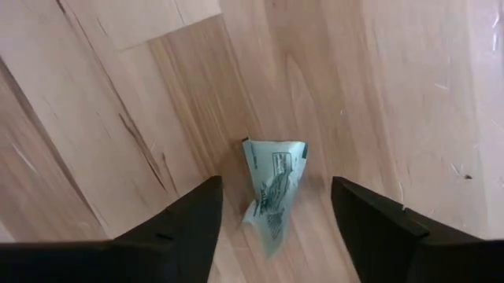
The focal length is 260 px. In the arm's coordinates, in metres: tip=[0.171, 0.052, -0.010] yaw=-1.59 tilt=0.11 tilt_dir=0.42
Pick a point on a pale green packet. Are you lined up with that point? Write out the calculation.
Pale green packet: pixel (276, 157)
Where the gripper would land: (280, 177)
Error right in the image ≈ -0.002 m
Error up in the image ≈ 0.009 m
Image right, in the arm's axes = (cos(yaw), sin(yaw)) = (cos(-1.59), sin(-1.59)) = (-0.019, -1.000)
Image up, in the arm's axes = (-sin(yaw), cos(yaw)) = (1.000, -0.019)
Move = error right × image right + error up × image up = -0.002 × (-0.019, -1.000) + 0.009 × (1.000, -0.019) = (0.009, 0.002) m
Target = tip + move = (0.171, 0.052) + (0.009, 0.002) = (0.180, 0.054) m
Length of the move = √(0.009² + 0.002²) = 0.009 m
Lined up (within 0.02 m)? 0.009 < 0.02, so yes
